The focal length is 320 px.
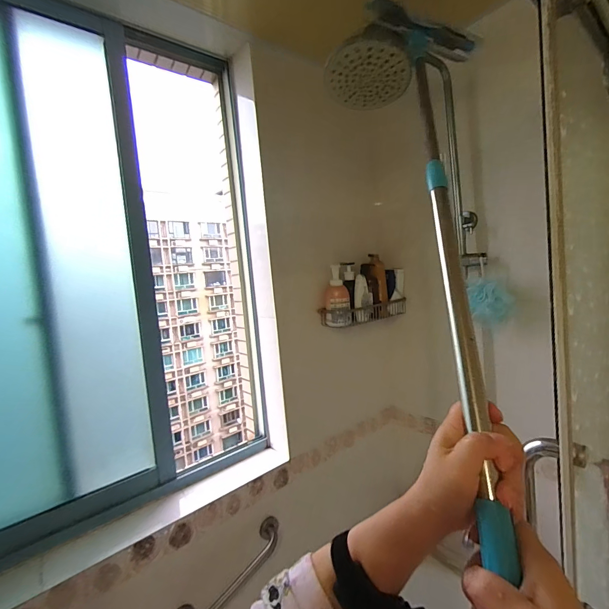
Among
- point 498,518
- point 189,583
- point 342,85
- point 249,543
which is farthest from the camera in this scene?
point 249,543

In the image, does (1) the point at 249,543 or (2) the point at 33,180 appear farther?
(1) the point at 249,543

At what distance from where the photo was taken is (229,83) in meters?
1.07

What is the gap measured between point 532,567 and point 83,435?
1016mm

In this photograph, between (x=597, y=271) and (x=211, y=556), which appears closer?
(x=597, y=271)

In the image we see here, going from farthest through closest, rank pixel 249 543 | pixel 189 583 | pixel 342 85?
1. pixel 249 543
2. pixel 189 583
3. pixel 342 85

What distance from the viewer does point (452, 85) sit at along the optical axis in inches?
38.73

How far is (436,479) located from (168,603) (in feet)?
3.00

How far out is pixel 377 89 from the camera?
2.516 feet

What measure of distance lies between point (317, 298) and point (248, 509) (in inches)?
26.75

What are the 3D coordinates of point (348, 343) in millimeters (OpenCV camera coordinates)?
(179, 152, 1283)

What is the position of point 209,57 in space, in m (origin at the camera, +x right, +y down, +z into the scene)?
(-0.369, -0.965, 1.233)

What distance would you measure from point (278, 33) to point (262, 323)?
947mm

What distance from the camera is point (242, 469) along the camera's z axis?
1.08 m

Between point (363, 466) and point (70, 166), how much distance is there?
1563 mm

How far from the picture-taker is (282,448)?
1119 millimetres

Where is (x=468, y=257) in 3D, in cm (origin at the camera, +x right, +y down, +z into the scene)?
(52.3, -15.2, 100.6)

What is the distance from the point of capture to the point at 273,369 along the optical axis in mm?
1057

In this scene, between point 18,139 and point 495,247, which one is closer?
point 18,139

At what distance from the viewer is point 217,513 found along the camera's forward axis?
91.8 centimetres

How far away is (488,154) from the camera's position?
98.0cm

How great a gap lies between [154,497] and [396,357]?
98.6 centimetres

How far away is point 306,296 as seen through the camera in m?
1.12
